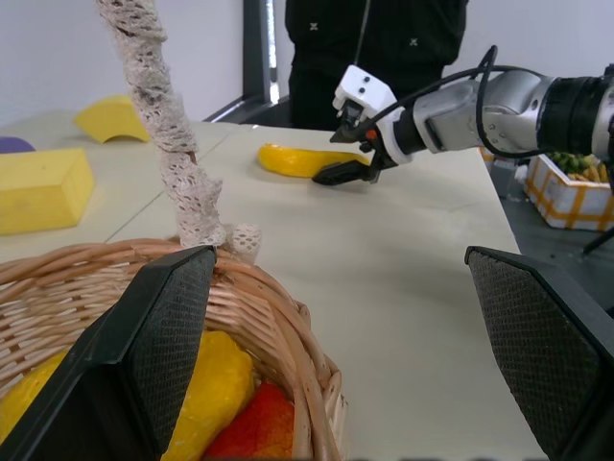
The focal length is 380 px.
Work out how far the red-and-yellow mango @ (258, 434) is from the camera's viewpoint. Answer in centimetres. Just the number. 16.0
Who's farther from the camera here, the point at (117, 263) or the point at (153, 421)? point at (117, 263)
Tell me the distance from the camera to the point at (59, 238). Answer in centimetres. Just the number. 38.3
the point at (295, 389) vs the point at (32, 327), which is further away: point at (32, 327)
